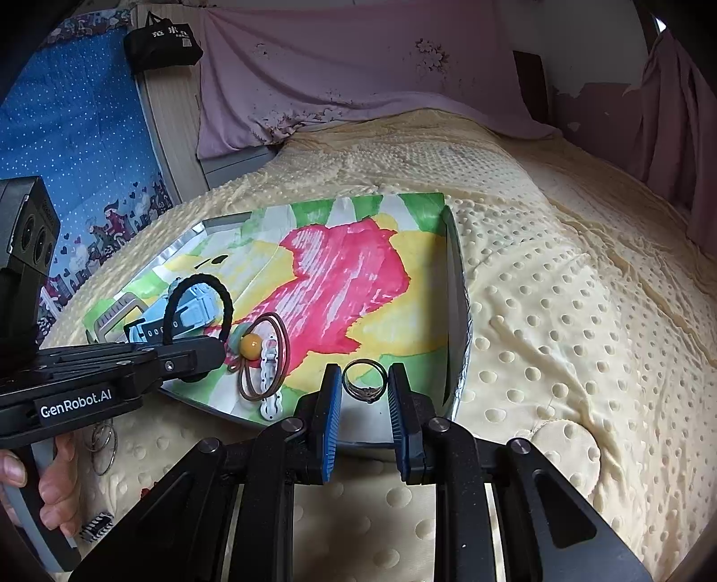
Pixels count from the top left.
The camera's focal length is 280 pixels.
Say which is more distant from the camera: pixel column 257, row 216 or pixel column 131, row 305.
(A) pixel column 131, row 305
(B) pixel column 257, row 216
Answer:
B
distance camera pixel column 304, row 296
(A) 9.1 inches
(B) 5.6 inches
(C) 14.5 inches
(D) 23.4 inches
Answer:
A
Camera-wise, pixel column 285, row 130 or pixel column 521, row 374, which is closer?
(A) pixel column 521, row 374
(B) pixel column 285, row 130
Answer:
A
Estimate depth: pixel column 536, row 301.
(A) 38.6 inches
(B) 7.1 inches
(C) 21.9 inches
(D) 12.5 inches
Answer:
B
